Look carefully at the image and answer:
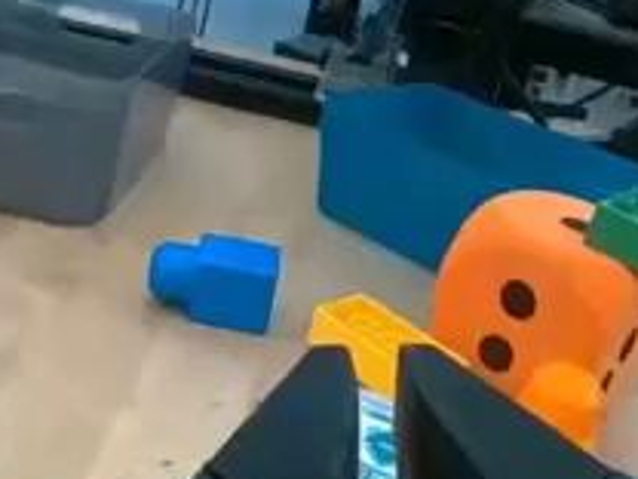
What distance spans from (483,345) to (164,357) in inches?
5.40

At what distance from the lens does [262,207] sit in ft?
1.963

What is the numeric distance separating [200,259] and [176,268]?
0.041ft

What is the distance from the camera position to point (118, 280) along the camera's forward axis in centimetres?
47.7

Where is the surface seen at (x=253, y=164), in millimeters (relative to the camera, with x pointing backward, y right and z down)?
(-660, -45, -50)

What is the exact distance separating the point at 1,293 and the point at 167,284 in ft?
0.244

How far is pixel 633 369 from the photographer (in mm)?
472

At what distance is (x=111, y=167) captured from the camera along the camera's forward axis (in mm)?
508

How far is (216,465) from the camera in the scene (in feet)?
0.252

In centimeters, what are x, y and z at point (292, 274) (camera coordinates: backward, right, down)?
(-52.4, -1.5, 1.8)

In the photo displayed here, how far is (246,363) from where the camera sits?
0.436m

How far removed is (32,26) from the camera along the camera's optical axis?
0.665m

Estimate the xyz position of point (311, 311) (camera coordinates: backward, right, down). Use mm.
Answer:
(-492, -5, 35)

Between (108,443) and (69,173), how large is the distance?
0.180m

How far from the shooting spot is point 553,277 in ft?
1.349

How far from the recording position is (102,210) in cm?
52.1
